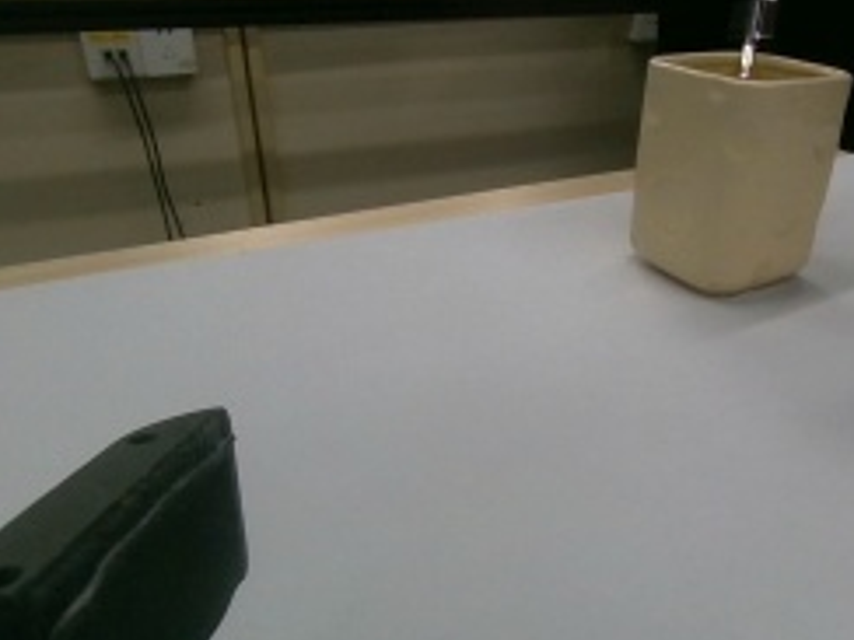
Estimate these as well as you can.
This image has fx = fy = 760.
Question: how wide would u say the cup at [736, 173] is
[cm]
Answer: around 9.8 cm

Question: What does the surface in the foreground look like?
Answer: A smooth, pale grey tabletop

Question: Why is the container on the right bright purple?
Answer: It isn't purple; it's beige.

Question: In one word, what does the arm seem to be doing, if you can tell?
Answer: Unclear

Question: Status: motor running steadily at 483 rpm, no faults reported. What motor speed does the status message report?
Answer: 483 rpm

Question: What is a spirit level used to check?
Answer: Whether a surface is level

